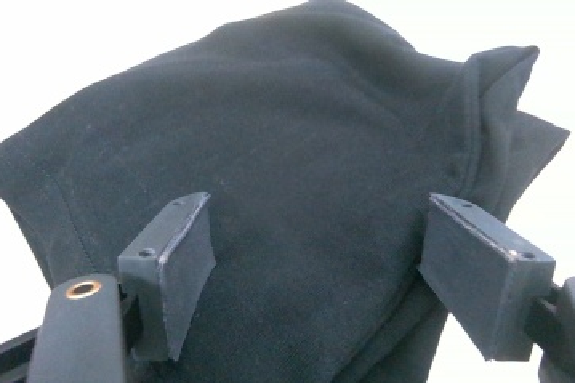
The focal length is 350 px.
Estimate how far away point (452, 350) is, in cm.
10.6
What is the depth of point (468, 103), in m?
0.141
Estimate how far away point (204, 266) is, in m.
0.096
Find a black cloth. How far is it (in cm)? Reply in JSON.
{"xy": [295, 116], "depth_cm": 15.3}
